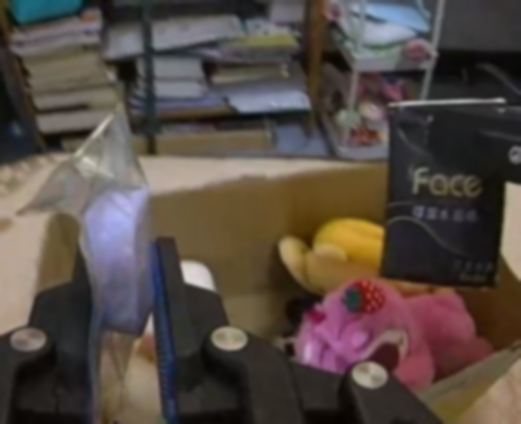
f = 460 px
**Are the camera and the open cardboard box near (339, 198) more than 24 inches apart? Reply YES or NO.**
NO

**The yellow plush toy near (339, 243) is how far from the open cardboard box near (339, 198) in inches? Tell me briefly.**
Looks like 1.3 inches.

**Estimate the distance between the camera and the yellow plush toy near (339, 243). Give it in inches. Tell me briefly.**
About 10.5 inches.

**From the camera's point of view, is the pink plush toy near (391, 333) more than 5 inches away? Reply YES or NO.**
YES

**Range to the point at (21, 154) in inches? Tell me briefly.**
Looks like 40.6 inches.

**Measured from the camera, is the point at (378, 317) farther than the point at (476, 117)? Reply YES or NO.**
YES

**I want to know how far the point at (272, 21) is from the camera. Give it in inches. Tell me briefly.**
Approximately 38.9 inches.

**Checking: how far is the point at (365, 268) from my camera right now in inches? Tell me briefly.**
It's about 10.2 inches away.

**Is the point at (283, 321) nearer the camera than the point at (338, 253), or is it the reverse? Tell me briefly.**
Should be the point at (338, 253).

